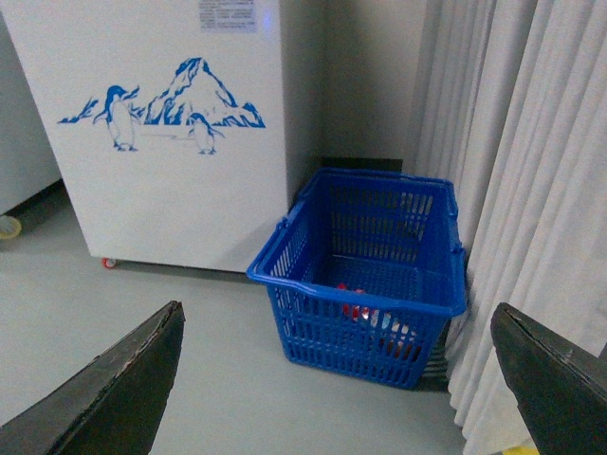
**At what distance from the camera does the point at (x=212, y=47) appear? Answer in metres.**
0.645

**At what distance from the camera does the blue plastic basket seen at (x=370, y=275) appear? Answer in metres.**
0.959

